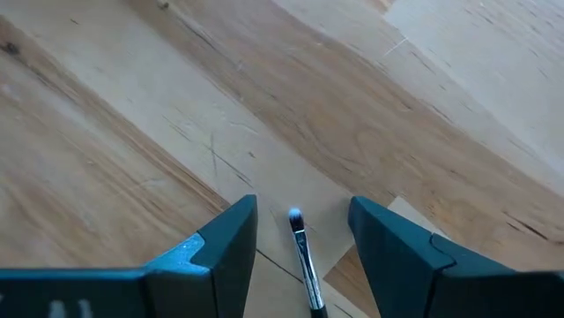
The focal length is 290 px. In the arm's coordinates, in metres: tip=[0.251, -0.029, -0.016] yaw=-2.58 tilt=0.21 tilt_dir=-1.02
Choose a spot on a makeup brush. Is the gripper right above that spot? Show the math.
Makeup brush: at (304, 259)
Spot straight below the gripper: (310, 212)
Error right in the picture: about -0.003 m
Error up in the picture: about -0.014 m
Picture right, in the arm's axes = (cos(yaw), sin(yaw)) = (cos(-2.58), sin(-2.58)) = (-0.846, -0.533)
Picture up, in the arm's axes = (-sin(yaw), cos(yaw)) = (0.533, -0.846)
Move = error right * picture right + error up * picture up = -0.003 * (-0.846, -0.533) + (-0.014) * (0.533, -0.846) = (-0.005, 0.013) m
Goal = tip + move = (0.251, -0.029) + (-0.005, 0.013) = (0.246, -0.016) m
Length of the move = sqrt((-0.005)^2 + 0.013^2) = 0.014 m
Lined up (within 0.02 m)? 0.014 < 0.02, so yes
